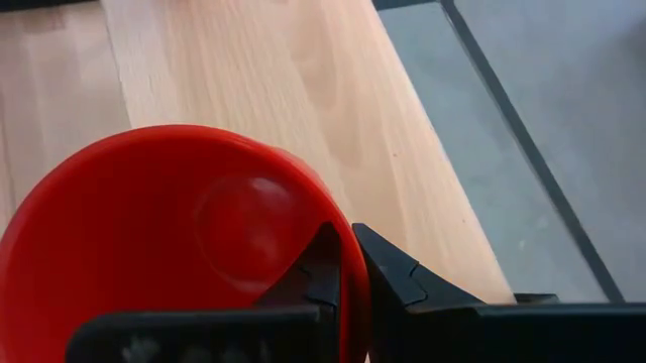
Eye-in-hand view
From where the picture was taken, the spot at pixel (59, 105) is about 34.7 centimetres away.
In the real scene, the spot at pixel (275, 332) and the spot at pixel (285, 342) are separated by 0.2 centimetres, point to point.
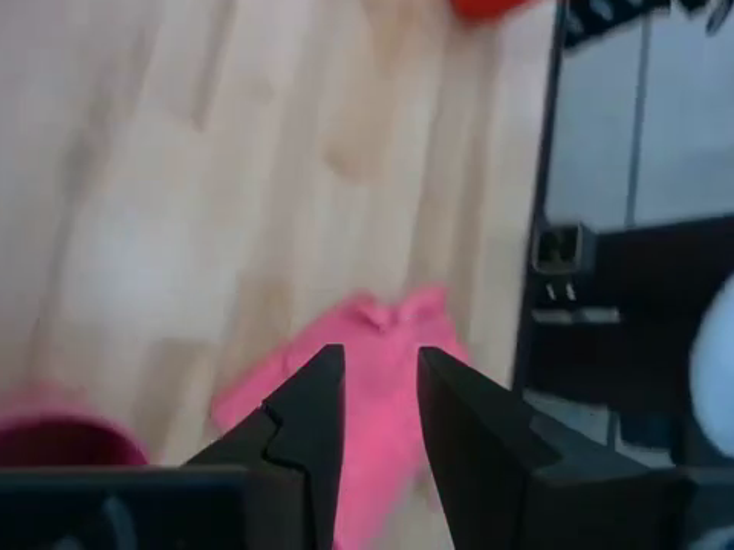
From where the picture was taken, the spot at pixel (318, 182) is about 35.7 centimetres away.
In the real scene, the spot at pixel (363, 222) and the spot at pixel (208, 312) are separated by 13.7 centimetres, point to point.
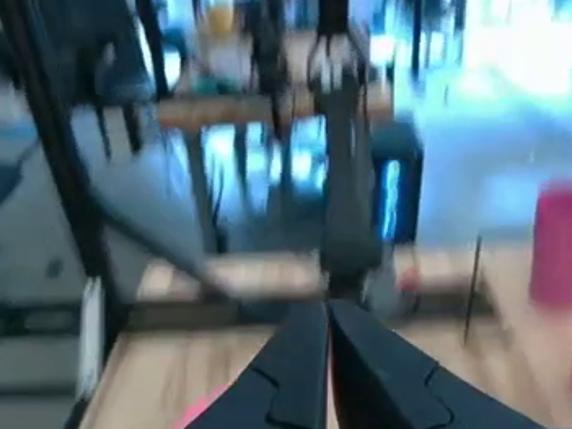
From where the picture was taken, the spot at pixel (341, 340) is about 9.0 centimetres away.
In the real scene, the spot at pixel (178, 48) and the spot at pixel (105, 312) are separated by 153.9 centimetres, point to point.
